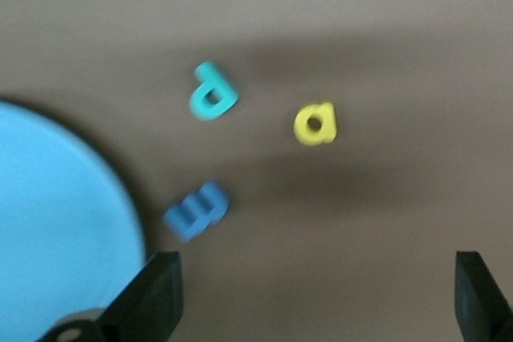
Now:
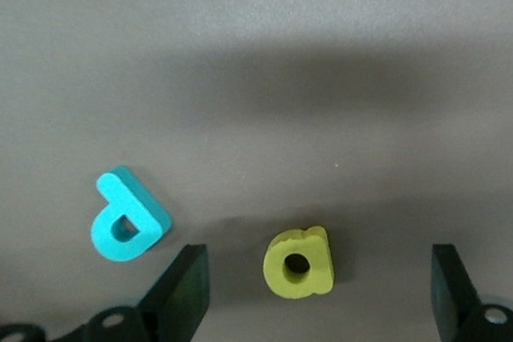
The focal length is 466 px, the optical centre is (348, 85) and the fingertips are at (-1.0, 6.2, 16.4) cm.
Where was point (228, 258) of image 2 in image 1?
[272, 121]
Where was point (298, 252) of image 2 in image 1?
[316, 115]
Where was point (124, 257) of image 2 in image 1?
[208, 117]
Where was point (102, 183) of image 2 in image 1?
[197, 70]
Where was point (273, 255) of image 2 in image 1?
[301, 116]
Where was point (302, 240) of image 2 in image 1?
[318, 109]
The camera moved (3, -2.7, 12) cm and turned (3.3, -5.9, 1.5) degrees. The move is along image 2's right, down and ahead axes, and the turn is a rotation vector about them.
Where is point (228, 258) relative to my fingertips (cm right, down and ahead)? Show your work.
Same point in image 1: (272, 121)
Lens distortion: small
With the camera's turn undone = (272, 121) rotated by (-3.3, 5.9, -1.5) degrees = (322, 149)
Disparity in y = 149 - 258 = -109 px
Pixels from centre = 149 - 85 = 64 px
Depth = (focal length · move down - pixels from centre · move ahead) / disparity = (466 · (-2.7) - 64 · 12) / (-109) = (-1258.2 - 768) / (-109) = -2026.2 / (-109) = 18.6 cm
Right of the camera = (x - centre x) · depth / focal length = (228 - 348) · 18.6 / 466 = -4.8 cm
Down from the camera = (y - centre y) · depth / focal length = (258 - 85) · 18.6 / 466 = 6.9 cm
From the fingertips = (right, down, depth) - fingertips = (-4.8, 6.9, 18.6) - (-1.0, 6.2, 16.4) = (-3.8, 0.7, 2.2) cm
Would closing now pinch that exact spot? no
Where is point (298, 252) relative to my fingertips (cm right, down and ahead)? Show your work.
Same point in image 1: (316, 115)
Lens distortion: small
With the camera's turn undone = (316, 115) rotated by (-3.3, 5.9, -1.5) degrees = (365, 142)
Disparity in y = 142 - 252 = -110 px
Pixels from centre = 142 - 85 = 57 px
Depth = (focal length · move down - pixels from centre · move ahead) / disparity = (466 · (-2.7) - 57 · 12) / (-110) = (-1258.2 - 684) / (-110) = -1942.2 / (-110) = 17.7 cm
Right of the camera = (x - centre x) · depth / focal length = (298 - 348) · 17.7 / 466 = -1.9 cm
Down from the camera = (y - centre y) · depth / focal length = (252 - 85) · 17.7 / 466 = 6.3 cm
From the fingertips = (right, down, depth) - fingertips = (-1.9, 6.3, 17.7) - (-1.0, 6.2, 16.4) = (-0.9, 0.1, 1.3) cm
Would closing now pinch that exact spot? maybe
